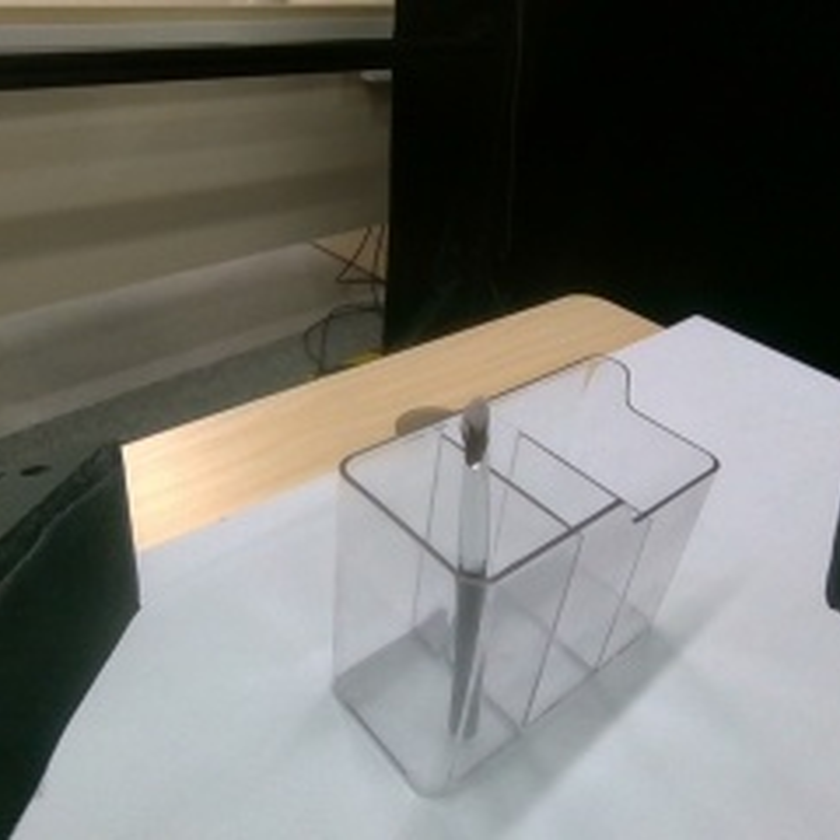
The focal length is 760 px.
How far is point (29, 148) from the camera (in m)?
1.24
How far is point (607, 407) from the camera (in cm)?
28.9
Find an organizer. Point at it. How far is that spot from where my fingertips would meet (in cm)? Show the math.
Where the fingertips would meet: at (468, 471), depth ≈ 11.4 cm
Organizer: at (467, 649), depth ≈ 20.5 cm
Ahead = object depth - fingertip depth = 20.5 - 11.4 = 9.1 cm
Right of the fingertips ≈ 0.7 cm
Down from the fingertips ≈ 5.4 cm
Straight-line distance = √(ahead² + right² + down²) = √(9.1² + 0.7² + 5.4²) = 10.6 cm
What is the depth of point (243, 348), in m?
1.83
